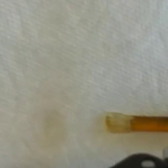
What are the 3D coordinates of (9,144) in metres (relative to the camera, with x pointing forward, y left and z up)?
(0.169, 0.031, -0.026)

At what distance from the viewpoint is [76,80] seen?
0.161m

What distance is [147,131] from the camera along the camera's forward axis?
0.166m

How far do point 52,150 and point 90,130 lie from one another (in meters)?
0.019

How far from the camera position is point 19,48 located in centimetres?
15.7

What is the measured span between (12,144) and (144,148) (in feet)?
0.186

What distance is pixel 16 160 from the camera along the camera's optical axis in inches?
6.74

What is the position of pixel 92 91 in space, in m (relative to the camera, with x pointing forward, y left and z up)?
(0.162, -0.004, -0.003)

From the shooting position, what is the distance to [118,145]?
168mm

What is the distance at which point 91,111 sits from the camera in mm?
164

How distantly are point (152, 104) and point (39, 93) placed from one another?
4.8 centimetres

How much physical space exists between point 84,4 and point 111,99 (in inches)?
1.60

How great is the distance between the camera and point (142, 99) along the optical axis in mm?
163

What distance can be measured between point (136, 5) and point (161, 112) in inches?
1.86

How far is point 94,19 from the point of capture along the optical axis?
0.503 feet

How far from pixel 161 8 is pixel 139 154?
0.062m

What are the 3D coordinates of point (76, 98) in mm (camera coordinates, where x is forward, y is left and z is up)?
(163, 3, -6)

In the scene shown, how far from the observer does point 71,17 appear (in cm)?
15.3
